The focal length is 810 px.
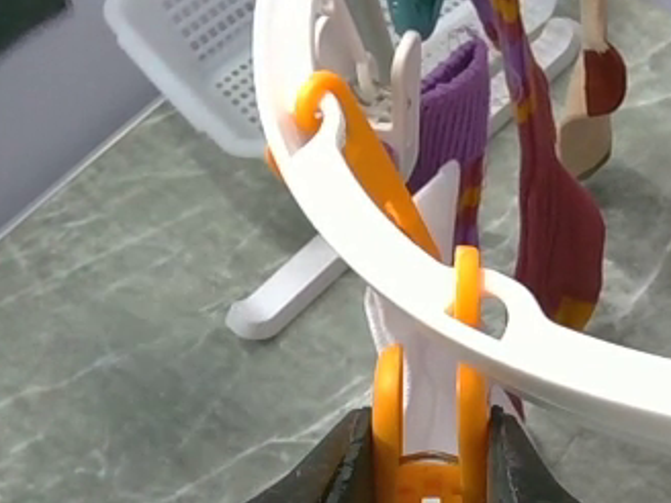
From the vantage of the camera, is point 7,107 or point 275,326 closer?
point 275,326

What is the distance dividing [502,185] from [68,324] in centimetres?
36.6

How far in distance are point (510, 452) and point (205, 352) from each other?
1.737 ft

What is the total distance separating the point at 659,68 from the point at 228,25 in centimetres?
38.7

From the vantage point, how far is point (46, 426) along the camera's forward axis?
0.635 metres

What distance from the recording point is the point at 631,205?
58.2 centimetres

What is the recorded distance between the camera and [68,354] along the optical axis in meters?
0.667

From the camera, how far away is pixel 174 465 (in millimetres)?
581

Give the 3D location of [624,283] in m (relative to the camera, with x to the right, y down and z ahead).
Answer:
(0.204, 0.022, 0.548)

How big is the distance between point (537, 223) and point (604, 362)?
33.1 cm

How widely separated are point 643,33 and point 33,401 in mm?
578

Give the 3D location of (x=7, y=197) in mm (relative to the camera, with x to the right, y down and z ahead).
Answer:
(-300, -47, 804)

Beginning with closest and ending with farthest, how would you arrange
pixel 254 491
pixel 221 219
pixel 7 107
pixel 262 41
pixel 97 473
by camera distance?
pixel 262 41 < pixel 254 491 < pixel 97 473 < pixel 221 219 < pixel 7 107

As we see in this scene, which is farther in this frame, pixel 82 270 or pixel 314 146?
pixel 82 270

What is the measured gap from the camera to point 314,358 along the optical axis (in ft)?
1.946

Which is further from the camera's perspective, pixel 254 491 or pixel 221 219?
pixel 221 219

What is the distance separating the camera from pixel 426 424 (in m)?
0.134

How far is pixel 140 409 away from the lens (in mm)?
616

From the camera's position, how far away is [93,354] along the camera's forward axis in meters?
0.659

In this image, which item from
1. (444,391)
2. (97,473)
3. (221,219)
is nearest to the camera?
(444,391)

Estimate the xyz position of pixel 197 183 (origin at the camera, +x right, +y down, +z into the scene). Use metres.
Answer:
(-0.116, -0.057, 0.728)

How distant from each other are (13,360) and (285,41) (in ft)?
1.895

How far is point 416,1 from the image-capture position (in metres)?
0.264
